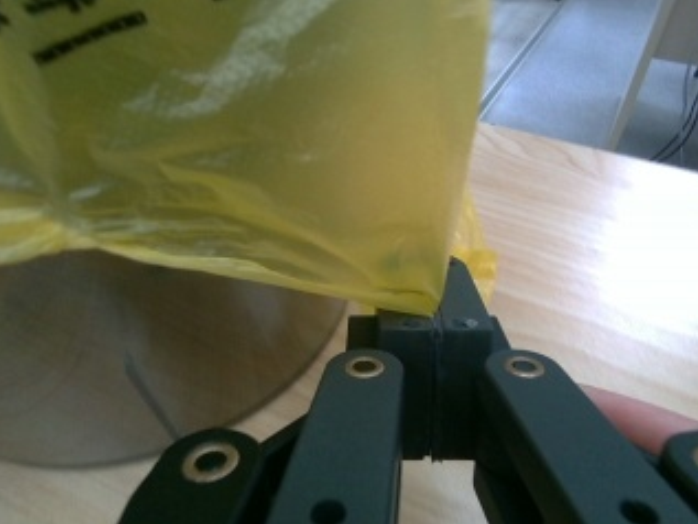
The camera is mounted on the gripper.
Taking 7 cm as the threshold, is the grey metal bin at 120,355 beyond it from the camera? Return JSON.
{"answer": true}
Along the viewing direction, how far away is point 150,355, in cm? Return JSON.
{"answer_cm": 15.3}
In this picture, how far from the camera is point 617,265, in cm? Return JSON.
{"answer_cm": 17.6}
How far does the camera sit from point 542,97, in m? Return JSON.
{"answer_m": 1.625}
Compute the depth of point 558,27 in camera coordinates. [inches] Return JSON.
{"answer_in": 84.3}
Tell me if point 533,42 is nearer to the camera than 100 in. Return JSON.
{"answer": true}
